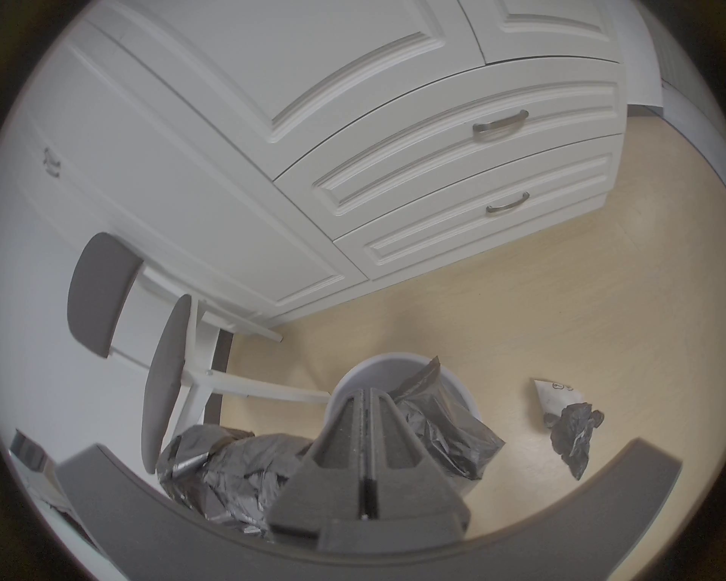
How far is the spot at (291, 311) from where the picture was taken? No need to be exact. approximately 29 in
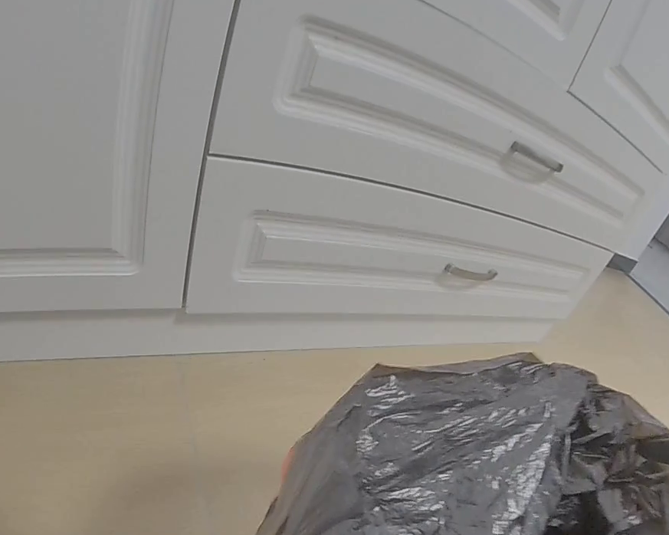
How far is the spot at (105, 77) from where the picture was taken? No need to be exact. approximately 11 in
